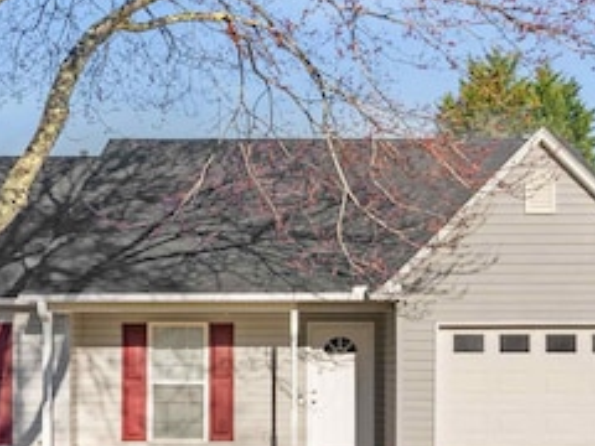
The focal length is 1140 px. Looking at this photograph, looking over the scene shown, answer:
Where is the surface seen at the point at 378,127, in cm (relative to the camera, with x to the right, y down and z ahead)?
(68, -80, 974)

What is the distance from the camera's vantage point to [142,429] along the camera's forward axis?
53.4 ft

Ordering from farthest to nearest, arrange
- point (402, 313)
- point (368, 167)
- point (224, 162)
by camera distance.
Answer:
point (224, 162), point (402, 313), point (368, 167)

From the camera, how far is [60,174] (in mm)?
18244

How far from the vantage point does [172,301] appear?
15.0 meters

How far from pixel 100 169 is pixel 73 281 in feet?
11.7

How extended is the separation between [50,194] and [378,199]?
21.8 feet

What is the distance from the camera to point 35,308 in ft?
51.7

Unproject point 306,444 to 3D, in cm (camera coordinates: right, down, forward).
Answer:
(12, 323, 1640)

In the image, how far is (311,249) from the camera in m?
15.8

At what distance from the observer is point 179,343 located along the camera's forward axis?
53.9 ft

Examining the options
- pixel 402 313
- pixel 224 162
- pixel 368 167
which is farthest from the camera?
pixel 224 162

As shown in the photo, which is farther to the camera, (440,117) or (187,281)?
(187,281)

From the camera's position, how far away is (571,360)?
15147mm

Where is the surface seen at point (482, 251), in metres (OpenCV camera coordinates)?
(2.42, 0.38, 14.99)

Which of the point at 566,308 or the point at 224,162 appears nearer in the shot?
the point at 566,308

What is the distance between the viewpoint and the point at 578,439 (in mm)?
15097

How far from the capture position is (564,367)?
1515 cm

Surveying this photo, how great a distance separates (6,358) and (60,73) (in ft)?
24.3

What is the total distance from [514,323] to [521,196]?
1667 mm

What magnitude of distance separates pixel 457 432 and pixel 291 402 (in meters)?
2.50

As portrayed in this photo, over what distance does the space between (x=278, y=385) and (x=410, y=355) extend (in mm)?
2459

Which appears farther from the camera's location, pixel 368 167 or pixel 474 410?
pixel 474 410
